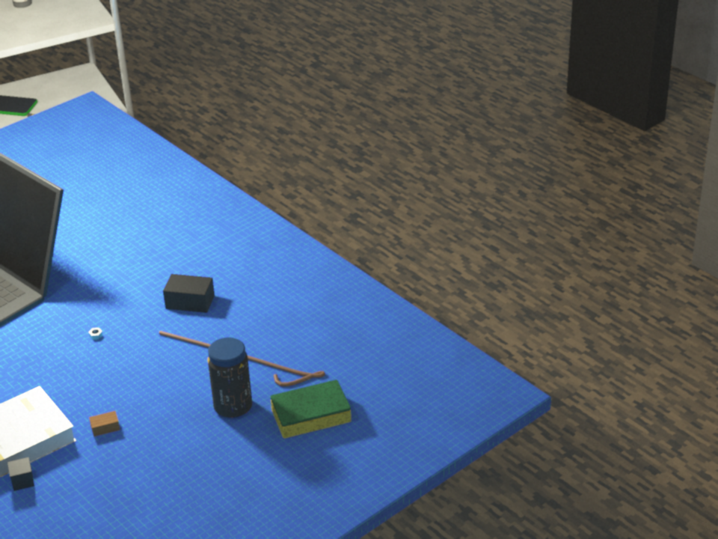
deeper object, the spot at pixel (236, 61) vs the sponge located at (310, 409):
the spot at pixel (236, 61)
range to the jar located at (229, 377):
215 centimeters
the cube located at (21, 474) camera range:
208 centimeters
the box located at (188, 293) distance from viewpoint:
240 centimeters
